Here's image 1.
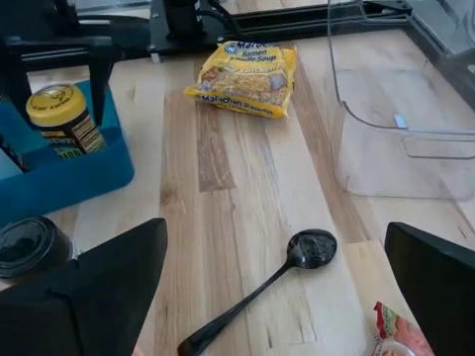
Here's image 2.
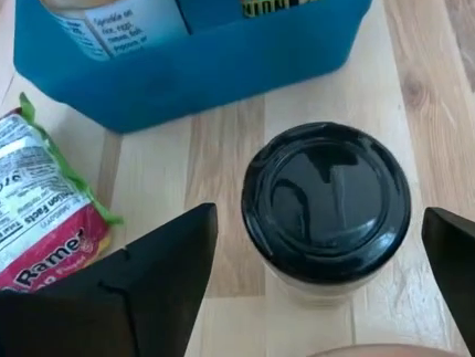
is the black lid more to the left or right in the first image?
Left.

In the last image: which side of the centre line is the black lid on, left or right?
Right.

